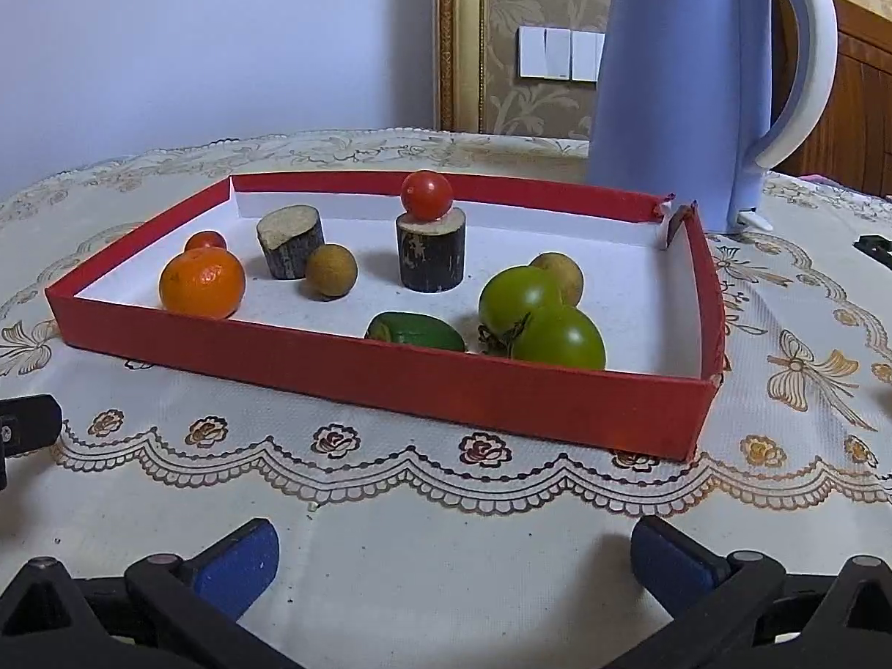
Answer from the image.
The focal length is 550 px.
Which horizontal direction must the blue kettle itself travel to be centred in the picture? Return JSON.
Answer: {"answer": "left"}
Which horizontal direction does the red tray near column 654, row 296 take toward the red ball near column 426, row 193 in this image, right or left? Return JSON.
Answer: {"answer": "left"}
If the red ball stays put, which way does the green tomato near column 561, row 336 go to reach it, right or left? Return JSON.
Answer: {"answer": "left"}
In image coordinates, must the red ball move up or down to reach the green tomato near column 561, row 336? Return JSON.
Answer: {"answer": "down"}
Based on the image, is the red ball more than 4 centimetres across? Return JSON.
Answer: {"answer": false}
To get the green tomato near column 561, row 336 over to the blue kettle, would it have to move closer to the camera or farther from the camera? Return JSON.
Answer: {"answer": "farther"}
